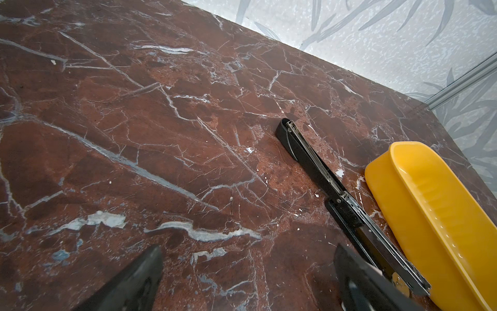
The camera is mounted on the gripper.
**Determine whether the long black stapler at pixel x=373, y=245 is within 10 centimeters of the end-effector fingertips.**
no

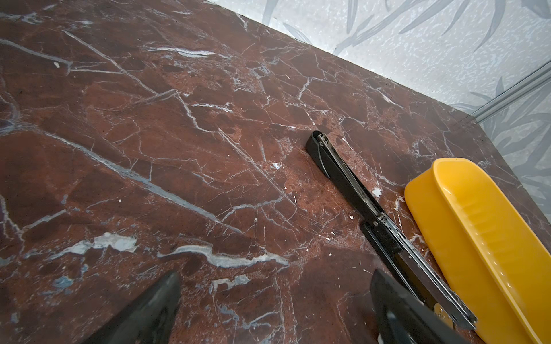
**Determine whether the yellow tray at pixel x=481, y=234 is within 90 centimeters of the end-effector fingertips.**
yes

